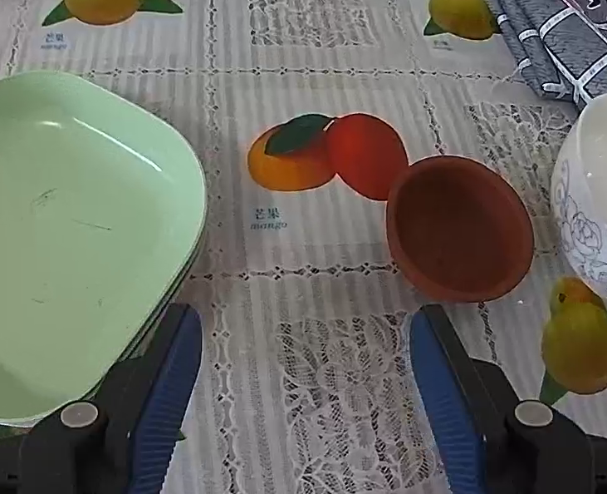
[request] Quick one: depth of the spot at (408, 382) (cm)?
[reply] 21.4 centimeters, roughly.
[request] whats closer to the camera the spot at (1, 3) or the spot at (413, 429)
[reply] The spot at (413, 429) sits closer.
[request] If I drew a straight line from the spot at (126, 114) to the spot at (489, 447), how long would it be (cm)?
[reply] Around 19.3 centimeters, point to point.
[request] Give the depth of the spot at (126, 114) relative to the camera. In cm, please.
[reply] 20.8 centimeters.
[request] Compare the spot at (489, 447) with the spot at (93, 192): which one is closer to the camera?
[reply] Closer: the spot at (489, 447)
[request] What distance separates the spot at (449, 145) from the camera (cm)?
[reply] Close to 27.1 centimeters.
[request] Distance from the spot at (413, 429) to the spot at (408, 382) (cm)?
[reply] That's roughly 2.1 centimeters.
